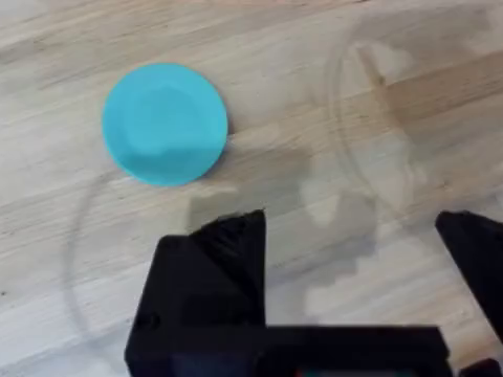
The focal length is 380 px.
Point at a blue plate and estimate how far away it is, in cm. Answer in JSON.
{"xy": [165, 111], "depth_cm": 36.3}
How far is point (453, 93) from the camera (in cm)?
41.1
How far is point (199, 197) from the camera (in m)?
0.37
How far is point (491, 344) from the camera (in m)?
0.42
